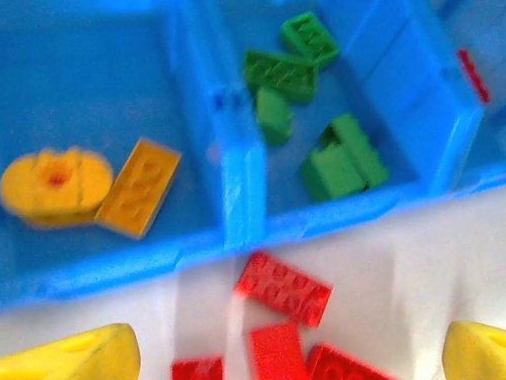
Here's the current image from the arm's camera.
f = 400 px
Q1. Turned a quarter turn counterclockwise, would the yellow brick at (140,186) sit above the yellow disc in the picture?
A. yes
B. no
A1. A.

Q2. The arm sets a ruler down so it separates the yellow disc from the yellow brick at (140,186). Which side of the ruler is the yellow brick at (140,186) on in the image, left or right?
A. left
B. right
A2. B.

